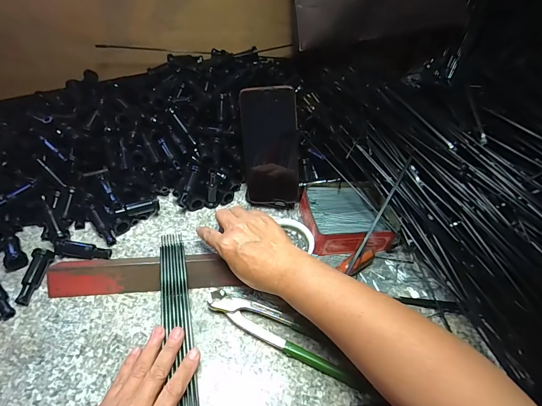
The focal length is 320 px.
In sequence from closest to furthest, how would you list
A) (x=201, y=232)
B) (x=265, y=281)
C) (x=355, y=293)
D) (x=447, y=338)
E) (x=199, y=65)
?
(x=447, y=338) → (x=355, y=293) → (x=265, y=281) → (x=201, y=232) → (x=199, y=65)

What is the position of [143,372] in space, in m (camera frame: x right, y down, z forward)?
(-0.127, 0.168, 0.312)

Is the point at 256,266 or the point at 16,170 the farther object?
the point at 16,170

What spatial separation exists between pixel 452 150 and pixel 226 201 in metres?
0.33

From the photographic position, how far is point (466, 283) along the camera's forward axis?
16.03 inches

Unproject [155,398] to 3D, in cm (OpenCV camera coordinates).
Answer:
(-10.9, 18.4, 29.7)

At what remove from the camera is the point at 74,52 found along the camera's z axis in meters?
0.63

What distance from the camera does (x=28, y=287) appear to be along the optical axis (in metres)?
0.37

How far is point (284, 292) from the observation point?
0.33 meters

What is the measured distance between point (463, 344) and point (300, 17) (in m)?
0.51

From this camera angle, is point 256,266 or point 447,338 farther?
point 256,266

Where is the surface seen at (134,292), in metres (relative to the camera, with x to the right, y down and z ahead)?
(-0.171, 0.111, 0.393)

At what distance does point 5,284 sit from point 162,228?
19.8 centimetres

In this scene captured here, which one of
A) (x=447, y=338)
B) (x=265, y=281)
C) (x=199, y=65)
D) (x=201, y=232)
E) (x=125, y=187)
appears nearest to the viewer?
(x=447, y=338)

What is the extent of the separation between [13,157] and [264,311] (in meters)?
0.43

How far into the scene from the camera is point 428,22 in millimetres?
529

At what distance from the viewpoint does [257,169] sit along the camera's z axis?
0.58 meters

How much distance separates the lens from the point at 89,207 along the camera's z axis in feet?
1.47

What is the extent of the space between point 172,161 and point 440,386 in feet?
1.34

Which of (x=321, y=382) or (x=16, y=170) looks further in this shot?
(x=16, y=170)

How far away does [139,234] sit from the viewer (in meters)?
0.45

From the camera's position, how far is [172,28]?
1.904 ft

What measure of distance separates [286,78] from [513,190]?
1.310 feet
